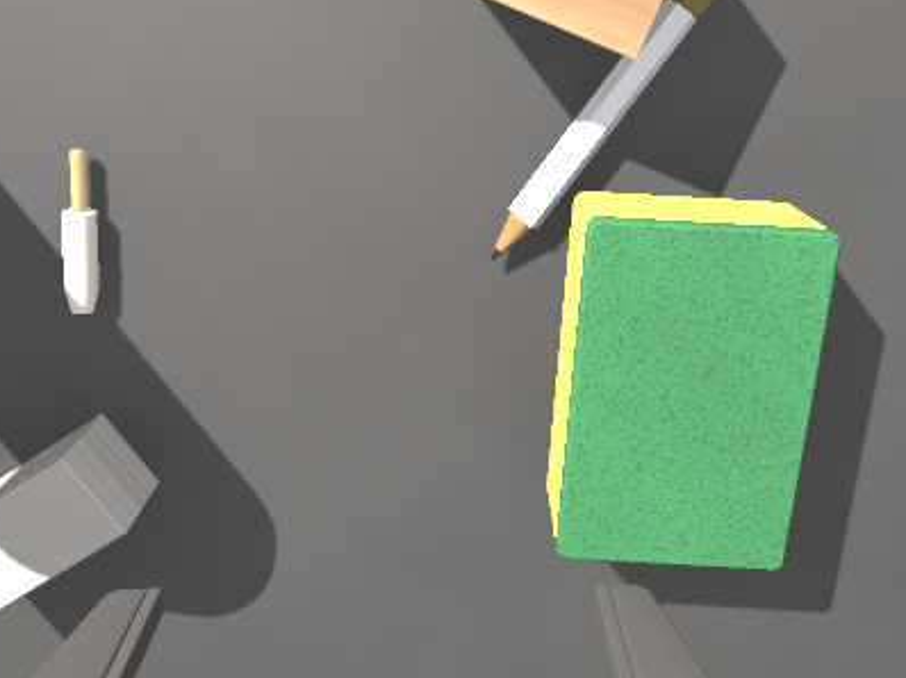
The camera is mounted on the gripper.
Should you shift left or right to be lined up with the plug at <80, 242>?
Answer: left
how much sideways and how much vertical for the gripper to target the pencil at <606, 108>
Answer in mm. Digits only. Count right and up as positive.
Answer: 55, 67
Lateral offset direction of the block at <30, 524> relative to the TCP: left or right?
Answer: left
Distance the end effector must still advance to draw level with the sponge at <686, 378> (mm)? Digits only.
Answer: 86
How big is the sideways gap from the hand to the sponge at <686, 378>, and which way (mm)? Digits only. Count right as positive.
Answer: 74
Is the point at <231, 128> on the gripper's right or left side?
Answer: left
Before grasping the point at <253, 251>, does the gripper need to go left? True or false?
Answer: True
